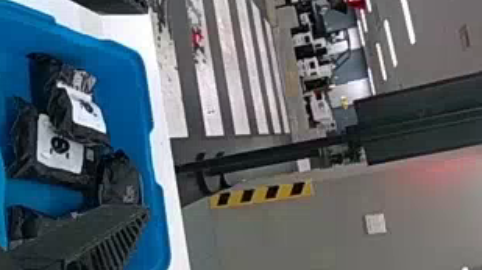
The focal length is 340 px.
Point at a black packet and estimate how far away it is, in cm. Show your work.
Location: (56, 161)
Opposite edges: (12, 137), (100, 154)
Size in the image = √((100 − 12)² + (154 − 137)²) = 90 px
True size ≈ 10.3 cm
Depth = focal length × true size / size in the image = 340 × 10.3 / 90 = 38.9 cm
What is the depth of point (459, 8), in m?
4.188
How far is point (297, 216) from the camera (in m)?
2.417
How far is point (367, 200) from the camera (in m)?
2.316
